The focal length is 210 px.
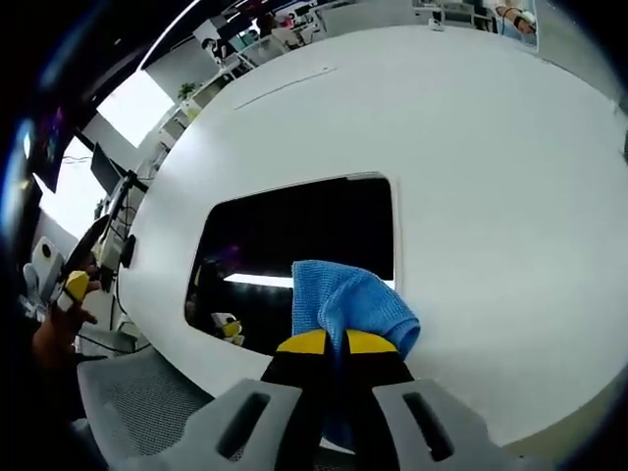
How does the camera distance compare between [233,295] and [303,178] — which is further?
[303,178]

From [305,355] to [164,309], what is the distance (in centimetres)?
27.6

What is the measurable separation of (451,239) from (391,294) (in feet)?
0.21

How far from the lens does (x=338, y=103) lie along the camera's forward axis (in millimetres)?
257

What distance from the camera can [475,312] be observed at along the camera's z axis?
0.344 ft

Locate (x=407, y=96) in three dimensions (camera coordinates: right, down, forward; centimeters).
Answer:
(11.2, -19.3, 21.4)

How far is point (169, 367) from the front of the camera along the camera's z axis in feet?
0.59

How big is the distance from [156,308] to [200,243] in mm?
153

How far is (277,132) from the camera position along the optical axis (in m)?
0.28

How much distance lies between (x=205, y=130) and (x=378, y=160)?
1.827 feet

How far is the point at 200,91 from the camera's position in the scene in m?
2.53

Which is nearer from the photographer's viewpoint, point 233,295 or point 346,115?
point 233,295

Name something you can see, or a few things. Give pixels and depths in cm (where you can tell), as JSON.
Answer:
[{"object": "grey mesh chair", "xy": [137, 412]}, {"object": "blue cleaning cloth", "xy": [348, 300], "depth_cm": 11.3}, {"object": "dark rectangular mirror", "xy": [294, 245]}, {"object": "white table", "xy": [472, 148], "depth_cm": 15.0}]

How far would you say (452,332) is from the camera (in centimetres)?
10.7

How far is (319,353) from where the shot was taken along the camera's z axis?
8.3cm

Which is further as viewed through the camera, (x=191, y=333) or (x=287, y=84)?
(x=287, y=84)

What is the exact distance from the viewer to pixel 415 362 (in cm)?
10.8

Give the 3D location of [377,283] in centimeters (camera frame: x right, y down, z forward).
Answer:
(3.0, 2.6, 11.5)
